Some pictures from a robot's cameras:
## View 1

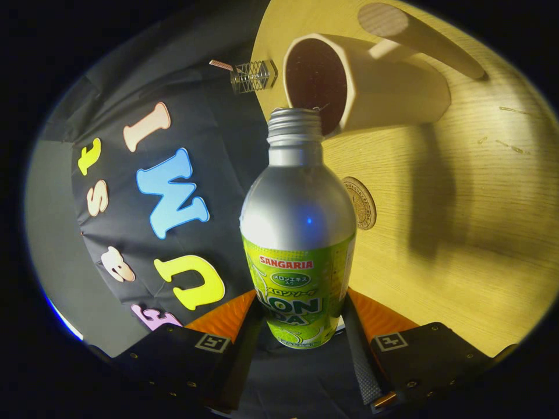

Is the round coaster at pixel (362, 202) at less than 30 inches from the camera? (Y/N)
Y.
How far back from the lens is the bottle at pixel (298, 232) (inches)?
3.1 inches.
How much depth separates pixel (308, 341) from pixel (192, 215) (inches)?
24.0 inches.
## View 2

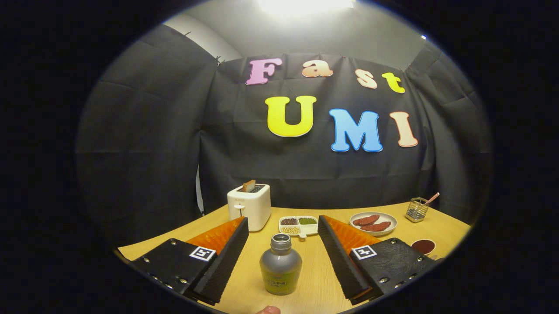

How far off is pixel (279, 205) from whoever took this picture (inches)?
31.2 inches.
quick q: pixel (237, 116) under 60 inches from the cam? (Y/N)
Y.
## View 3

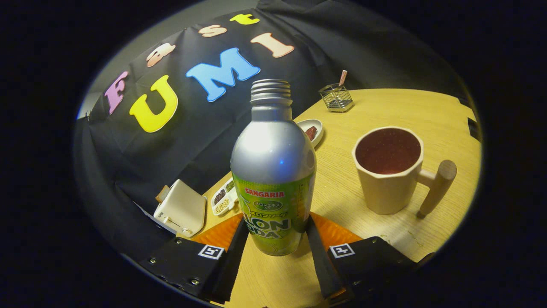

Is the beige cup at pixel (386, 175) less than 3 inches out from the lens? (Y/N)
N.
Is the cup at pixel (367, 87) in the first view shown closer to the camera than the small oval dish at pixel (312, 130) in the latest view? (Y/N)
Y.
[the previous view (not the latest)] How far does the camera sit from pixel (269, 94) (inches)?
32.7 inches.
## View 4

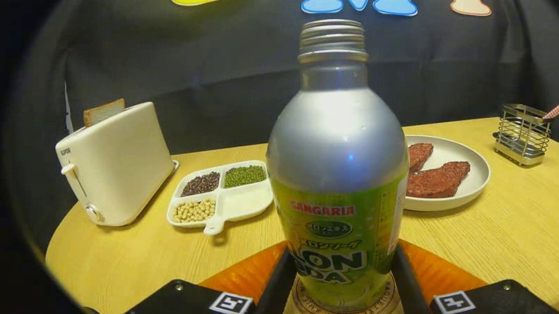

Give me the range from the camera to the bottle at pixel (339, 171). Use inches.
3.0 inches.
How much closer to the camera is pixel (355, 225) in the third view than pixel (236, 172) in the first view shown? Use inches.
22.1 inches.
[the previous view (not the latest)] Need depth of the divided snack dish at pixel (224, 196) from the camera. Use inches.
15.7 inches.
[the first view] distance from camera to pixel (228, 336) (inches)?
2.9 inches.
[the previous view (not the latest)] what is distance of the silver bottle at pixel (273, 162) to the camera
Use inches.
3.2 inches.
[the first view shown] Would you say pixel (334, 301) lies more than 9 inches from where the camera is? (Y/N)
N.
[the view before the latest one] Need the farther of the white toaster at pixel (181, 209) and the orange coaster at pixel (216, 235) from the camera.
The white toaster.
